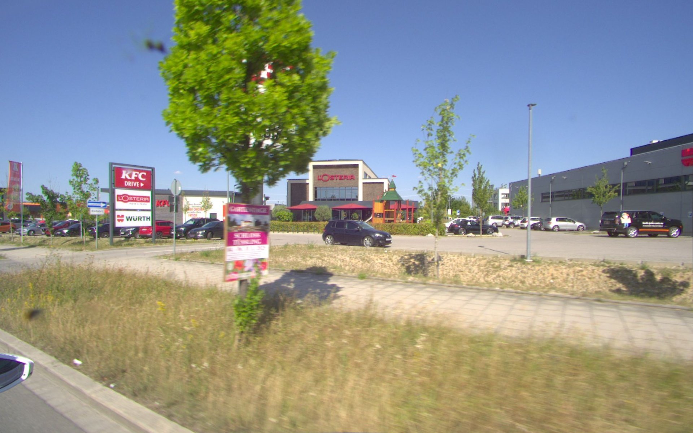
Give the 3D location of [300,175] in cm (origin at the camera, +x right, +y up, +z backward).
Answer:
(-62, 61, -472)

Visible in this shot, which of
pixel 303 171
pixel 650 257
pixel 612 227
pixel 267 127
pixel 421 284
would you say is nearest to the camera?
pixel 267 127

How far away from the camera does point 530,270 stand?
13.2 meters

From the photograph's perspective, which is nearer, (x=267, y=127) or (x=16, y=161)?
(x=267, y=127)

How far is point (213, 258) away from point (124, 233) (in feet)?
81.5

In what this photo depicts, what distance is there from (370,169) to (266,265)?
185 feet

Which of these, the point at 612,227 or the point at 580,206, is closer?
the point at 612,227

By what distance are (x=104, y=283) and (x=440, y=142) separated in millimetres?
9346

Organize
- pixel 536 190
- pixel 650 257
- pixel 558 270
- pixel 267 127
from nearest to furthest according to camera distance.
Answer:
pixel 267 127
pixel 558 270
pixel 650 257
pixel 536 190

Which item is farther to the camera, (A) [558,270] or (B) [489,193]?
(B) [489,193]

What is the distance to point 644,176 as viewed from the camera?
1215 inches

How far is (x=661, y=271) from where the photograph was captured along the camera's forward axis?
11.6 meters

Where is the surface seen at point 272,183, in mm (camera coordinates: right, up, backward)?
(-893, 461, -4242)

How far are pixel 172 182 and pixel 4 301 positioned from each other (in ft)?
28.2

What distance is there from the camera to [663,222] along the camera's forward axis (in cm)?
2569

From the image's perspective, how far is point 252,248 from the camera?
4.25 m

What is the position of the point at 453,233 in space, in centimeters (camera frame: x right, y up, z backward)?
(969, -89, -3216)

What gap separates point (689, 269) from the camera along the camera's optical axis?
11698 mm

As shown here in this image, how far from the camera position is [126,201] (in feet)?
65.5

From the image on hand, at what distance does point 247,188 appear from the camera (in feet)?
13.6

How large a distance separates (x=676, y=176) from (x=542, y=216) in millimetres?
19738

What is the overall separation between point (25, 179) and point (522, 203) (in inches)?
2048

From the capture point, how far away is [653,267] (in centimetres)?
1237
